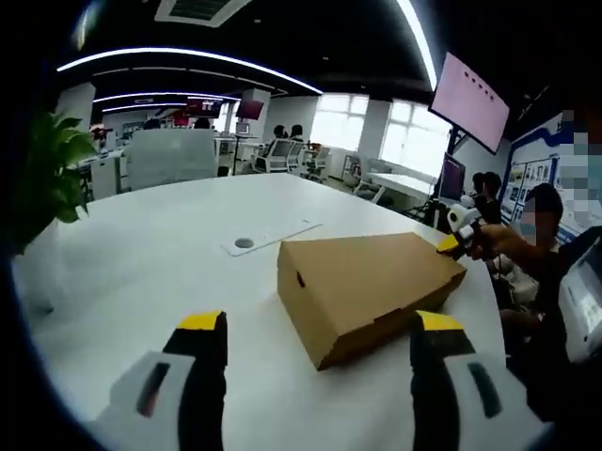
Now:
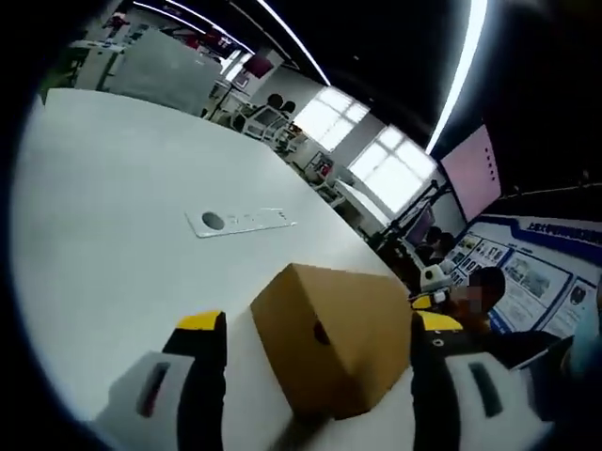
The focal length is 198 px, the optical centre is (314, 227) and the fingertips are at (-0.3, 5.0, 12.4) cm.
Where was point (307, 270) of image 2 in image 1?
[299, 242]
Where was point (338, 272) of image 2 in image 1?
[334, 240]
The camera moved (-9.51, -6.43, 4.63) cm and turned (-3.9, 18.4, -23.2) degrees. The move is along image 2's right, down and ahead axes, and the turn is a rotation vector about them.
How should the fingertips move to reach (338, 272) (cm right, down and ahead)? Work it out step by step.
Match in image 1: (334, 240)
Lens distortion: small
With the camera's turn undone = (334, 240) rotated by (3.9, -18.4, 23.2) degrees = (267, 221)
Disparity in x = 267 - 338 = -71 px
Pixels from centre = 267 - 314 = -47 px
Depth = (focal length * move right - pixels from centre * move ahead) / disparity = (198 * (-9.51) - (-47) * 4.63) / (-71) = (-1882.98 - (-217.61)) / (-71) = -1665.37 / (-71) = 23.5 cm
Right of the camera = (x - centre x) * depth / focal length = (338 - 314) * 23.5 / 198 = 2.8 cm
Down from the camera = (y - centre y) * depth / focal length = (272 - 227) * 23.5 / 198 = 5.3 cm
From the fingertips = (right, down, depth) - fingertips = (2.8, 5.3, 23.5) - (-0.3, 5.0, 12.4) = (3.1, 0.3, 11.1) cm
Between the fingers? no
